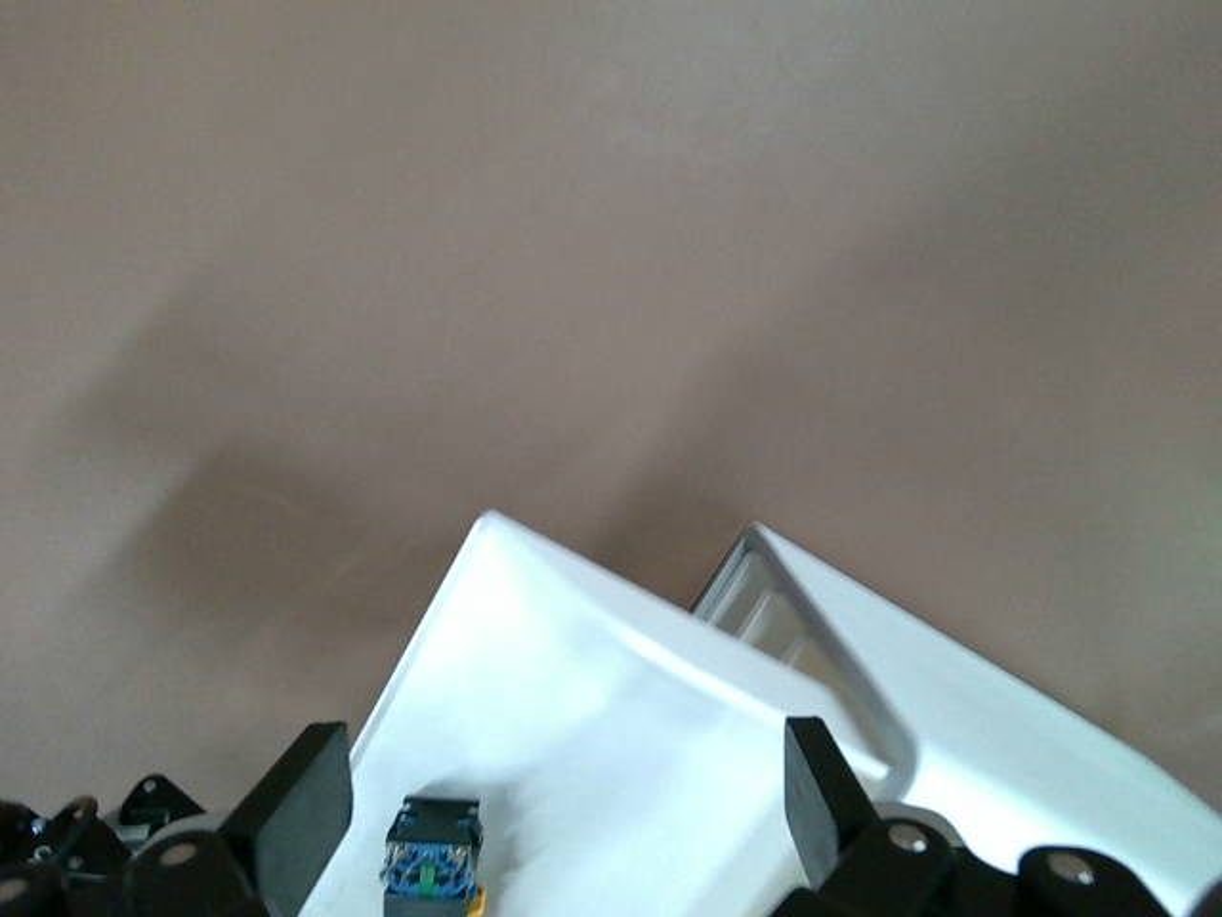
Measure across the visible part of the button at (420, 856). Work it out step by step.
True size ≈ 3.6 cm
Edges: (386, 856), (478, 856)
Apparent size = 478 - 386 = 92 px
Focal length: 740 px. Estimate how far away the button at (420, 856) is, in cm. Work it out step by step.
Distance = focal length * true size / apparent size = 740 * 3.6 / 92 = 29.0 cm
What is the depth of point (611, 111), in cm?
45.7
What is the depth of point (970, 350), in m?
0.492
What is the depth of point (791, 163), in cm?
46.5
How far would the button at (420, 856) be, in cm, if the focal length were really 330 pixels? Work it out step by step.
Distance = focal length * true size / apparent size = 330 * 3.6 / 92 = 12.9 cm
